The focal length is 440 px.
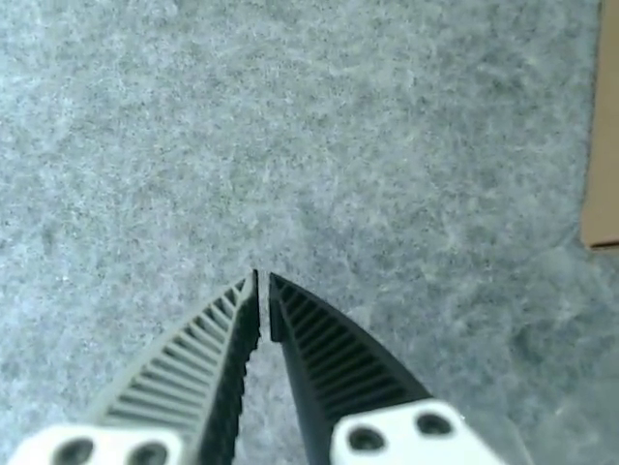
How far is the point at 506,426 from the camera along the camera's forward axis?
160 millimetres

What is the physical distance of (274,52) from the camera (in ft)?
0.612

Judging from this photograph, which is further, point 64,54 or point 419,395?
point 64,54

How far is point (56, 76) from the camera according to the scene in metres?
0.194

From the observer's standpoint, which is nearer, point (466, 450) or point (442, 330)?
point (466, 450)

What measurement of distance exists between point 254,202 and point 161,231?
4.1 cm

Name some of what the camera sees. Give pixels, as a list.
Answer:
- box (605,146)

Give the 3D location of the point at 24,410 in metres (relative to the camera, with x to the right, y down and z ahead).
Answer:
(-0.114, 0.070, 0.174)

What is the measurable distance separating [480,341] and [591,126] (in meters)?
0.095

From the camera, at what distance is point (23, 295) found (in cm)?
18.2

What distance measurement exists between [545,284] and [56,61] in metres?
0.226

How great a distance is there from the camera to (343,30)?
185 millimetres

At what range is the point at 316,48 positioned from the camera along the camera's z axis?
0.185 meters

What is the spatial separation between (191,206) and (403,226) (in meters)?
0.087

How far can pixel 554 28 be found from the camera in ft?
0.579

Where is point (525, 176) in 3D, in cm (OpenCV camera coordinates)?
(8.5, -2.3, 17.0)

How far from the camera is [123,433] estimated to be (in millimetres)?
74
